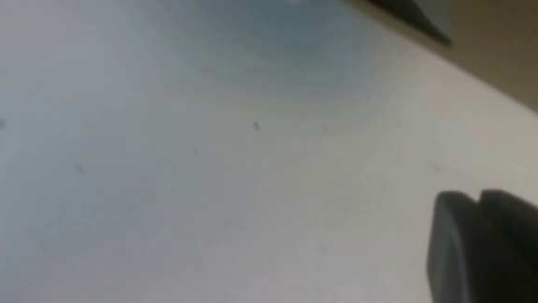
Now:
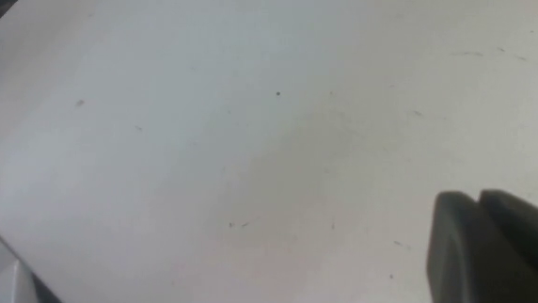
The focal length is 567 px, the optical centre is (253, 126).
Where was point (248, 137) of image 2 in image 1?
[232, 195]
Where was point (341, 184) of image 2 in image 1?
[354, 271]
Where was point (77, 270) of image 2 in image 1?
out of view
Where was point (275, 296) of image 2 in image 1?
out of view
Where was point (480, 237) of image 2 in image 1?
on the gripper
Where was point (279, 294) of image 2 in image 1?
out of view
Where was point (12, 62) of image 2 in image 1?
out of view
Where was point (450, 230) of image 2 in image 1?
on the gripper
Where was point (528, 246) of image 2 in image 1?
on the gripper
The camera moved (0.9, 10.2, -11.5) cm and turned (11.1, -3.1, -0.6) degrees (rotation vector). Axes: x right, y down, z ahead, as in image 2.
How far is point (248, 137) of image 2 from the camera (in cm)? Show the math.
Match in image 1: (232, 195)
Lens distortion: small
With the camera's turn undone = (232, 195) rotated by (-11.1, 3.1, 0.6) degrees = (261, 311)
Shift in y = 311 - 137 = 174 px
Pixels from centre = 311 - 126 = 185 px
Depth = (focal length · move down - pixels from centre · move ahead) / shift = (567 · 10.2 - 185 · (-11.5)) / 174 = (5783.4 - (-2127.5)) / 174 = 7910.9 / 174 = 45.5 cm
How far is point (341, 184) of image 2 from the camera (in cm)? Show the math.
Match in image 1: (354, 271)
Lens distortion: small
With the camera's turn undone = (354, 271) rotated by (-11.1, 3.1, 0.6) degrees = (393, 400)
Shift in y = 400 - 184 = 216 px
Pixels from centre = 400 - 126 = 274 px
Depth = (focal length · move down - pixels from centre · move ahead) / shift = (567 · 10.2 - 274 · (-11.5)) / 216 = (5783.4 - (-3151)) / 216 = 8934.4 / 216 = 41.4 cm
